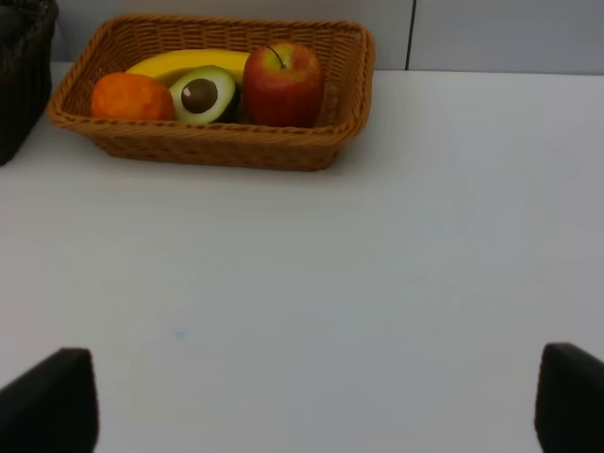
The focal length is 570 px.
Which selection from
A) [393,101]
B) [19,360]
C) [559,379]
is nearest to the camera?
[559,379]

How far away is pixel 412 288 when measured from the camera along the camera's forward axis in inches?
18.87

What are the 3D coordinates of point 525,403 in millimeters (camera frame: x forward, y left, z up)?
(413, -157, -125)

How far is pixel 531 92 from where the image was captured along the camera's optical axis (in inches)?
26.39

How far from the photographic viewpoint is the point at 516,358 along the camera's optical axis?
0.438m

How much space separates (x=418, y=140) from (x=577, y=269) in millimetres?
205

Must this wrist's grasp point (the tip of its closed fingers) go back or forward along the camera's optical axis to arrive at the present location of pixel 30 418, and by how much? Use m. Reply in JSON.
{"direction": "back", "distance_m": 0.026}

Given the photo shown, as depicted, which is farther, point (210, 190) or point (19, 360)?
point (210, 190)

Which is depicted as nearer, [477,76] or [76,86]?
[76,86]

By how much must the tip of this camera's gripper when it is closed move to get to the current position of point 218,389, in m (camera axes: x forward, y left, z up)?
(0.296, 0.064, -0.087)

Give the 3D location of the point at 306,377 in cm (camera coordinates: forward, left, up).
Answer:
(42.4, -0.1, -11.0)

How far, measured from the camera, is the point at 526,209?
0.544 metres

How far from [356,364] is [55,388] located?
0.347m

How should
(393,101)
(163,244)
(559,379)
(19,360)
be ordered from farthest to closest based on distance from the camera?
(393,101)
(163,244)
(19,360)
(559,379)

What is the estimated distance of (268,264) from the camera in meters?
0.494

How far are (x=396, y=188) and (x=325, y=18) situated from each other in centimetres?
23.6

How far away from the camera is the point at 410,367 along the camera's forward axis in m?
0.431

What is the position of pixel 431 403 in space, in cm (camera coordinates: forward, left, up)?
(41.2, -9.1, -12.5)

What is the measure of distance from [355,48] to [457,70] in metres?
0.144

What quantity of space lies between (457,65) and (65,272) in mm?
496

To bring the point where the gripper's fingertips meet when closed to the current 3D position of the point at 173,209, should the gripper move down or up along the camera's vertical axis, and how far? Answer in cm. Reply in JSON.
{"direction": "up", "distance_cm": 4.7}

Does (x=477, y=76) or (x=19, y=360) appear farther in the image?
(x=477, y=76)

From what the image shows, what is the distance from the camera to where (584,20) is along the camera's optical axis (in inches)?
25.42

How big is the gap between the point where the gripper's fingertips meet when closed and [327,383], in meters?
0.312

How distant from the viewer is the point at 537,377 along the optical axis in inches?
16.84

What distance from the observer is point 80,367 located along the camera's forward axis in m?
0.113

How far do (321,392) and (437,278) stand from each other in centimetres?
14.4
